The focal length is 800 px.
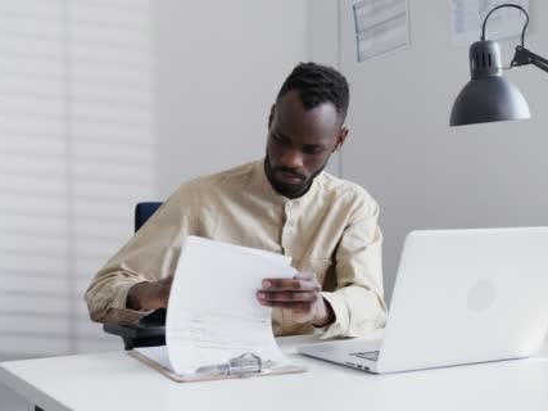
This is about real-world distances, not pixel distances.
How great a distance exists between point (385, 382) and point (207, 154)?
1.95m

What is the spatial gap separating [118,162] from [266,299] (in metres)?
1.73

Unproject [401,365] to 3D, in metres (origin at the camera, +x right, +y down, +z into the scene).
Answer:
(0.19, 0.24, 1.21)

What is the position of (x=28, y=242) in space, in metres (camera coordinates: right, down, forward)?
(-0.82, 0.12, 2.69)

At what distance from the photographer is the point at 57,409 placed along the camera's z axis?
102 centimetres

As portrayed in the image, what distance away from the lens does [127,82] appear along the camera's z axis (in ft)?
9.32

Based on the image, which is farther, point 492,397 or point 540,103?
point 540,103

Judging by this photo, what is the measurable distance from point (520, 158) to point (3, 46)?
167cm

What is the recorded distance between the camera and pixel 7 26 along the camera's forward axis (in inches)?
104

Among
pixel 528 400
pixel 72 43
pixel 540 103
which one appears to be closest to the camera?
pixel 528 400

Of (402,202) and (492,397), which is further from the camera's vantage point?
(402,202)

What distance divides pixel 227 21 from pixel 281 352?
1.96 m

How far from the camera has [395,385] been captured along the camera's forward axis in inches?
44.6

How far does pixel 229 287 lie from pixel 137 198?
5.79ft

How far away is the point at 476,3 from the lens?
241 cm

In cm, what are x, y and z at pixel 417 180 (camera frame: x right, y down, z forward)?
(48, -8, 269)

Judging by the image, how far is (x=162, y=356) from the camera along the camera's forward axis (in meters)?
1.31

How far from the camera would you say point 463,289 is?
1211mm

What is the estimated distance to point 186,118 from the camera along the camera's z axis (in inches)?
116

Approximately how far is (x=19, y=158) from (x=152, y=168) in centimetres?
47

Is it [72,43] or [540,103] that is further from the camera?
[72,43]

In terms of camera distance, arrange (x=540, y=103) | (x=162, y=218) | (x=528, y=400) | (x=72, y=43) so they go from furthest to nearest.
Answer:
(x=72, y=43) → (x=540, y=103) → (x=162, y=218) → (x=528, y=400)

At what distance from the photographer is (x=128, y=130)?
2.84 metres
